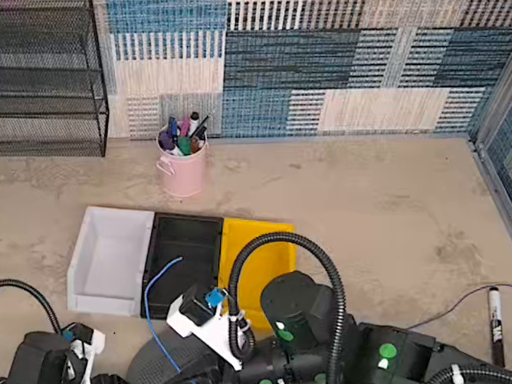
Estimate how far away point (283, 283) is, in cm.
56.7
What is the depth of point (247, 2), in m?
1.043
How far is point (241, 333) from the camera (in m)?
0.603
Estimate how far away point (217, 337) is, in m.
0.595
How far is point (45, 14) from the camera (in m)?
1.038
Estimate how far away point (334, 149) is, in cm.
123.1
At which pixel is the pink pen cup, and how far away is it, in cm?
(185, 176), 110.4 cm
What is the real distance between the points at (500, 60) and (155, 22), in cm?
68.2
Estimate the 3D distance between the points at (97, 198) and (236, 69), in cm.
37.5
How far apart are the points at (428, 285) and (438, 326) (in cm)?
8.3
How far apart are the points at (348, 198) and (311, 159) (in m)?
0.119
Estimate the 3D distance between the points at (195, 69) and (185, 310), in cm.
67.3
